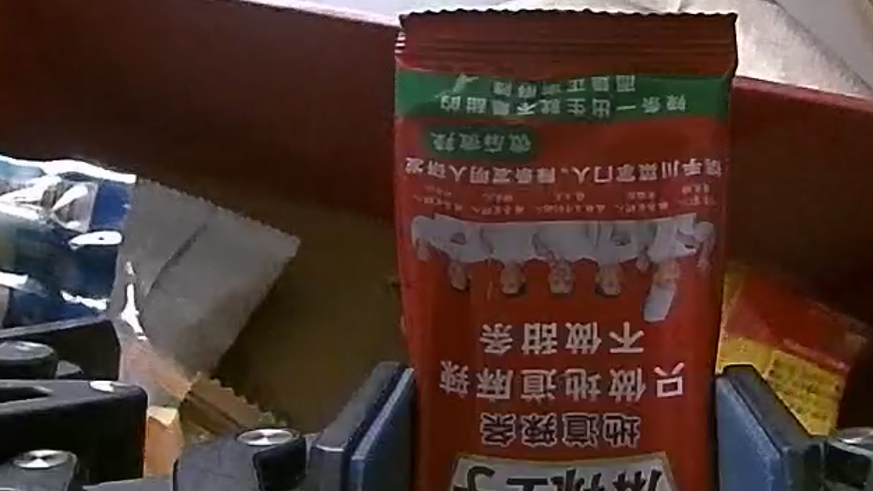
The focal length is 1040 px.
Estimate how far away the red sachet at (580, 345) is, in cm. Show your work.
True size ≈ 4.1 cm
Opposite edges: (407, 348), (717, 344)
Size in the image = √((717 - 407)² + (348 - 344)²) = 310 px
Depth = focal length · true size / size in the image = 1040 · 4.1 / 310 = 13.8 cm
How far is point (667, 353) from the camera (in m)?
0.14
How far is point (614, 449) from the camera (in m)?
0.13
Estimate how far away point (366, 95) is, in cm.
25.1
